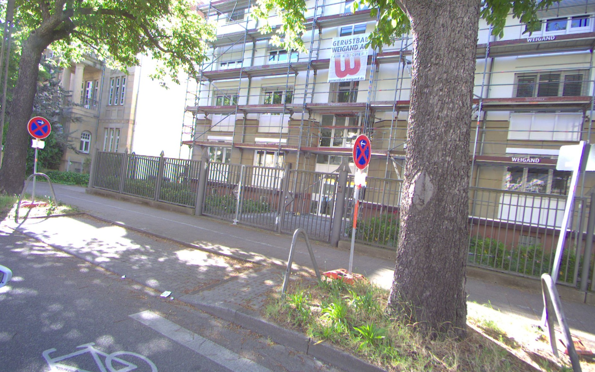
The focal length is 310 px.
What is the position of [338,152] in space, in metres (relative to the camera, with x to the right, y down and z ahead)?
(1.79, -1.82, 13.78)

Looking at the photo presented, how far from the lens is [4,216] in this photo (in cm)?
778

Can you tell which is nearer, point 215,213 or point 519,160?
point 519,160

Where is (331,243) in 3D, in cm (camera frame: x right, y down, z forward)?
(91, 130, 845)

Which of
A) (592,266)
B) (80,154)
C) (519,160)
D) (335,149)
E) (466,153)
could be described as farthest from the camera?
(80,154)

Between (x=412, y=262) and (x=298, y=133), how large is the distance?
10248 millimetres

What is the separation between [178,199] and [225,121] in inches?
326

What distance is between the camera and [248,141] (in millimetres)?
17648

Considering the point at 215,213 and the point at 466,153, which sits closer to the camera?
the point at 466,153

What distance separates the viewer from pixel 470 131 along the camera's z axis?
126 inches

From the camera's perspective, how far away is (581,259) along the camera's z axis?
6179 millimetres

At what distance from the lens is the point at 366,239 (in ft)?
28.3

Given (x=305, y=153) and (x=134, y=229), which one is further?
(x=305, y=153)

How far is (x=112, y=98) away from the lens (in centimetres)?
2482

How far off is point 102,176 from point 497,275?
52.3ft

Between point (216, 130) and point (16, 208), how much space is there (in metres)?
12.0

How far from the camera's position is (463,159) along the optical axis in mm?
3156

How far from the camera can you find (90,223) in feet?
27.0

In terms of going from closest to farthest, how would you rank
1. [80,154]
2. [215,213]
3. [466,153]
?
[466,153] < [215,213] < [80,154]

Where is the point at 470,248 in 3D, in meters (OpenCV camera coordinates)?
(1.87, 0.57, 3.34)

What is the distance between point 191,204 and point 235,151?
7.02 meters

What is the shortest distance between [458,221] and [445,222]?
0.13 m

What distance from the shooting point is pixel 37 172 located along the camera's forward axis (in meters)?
18.7
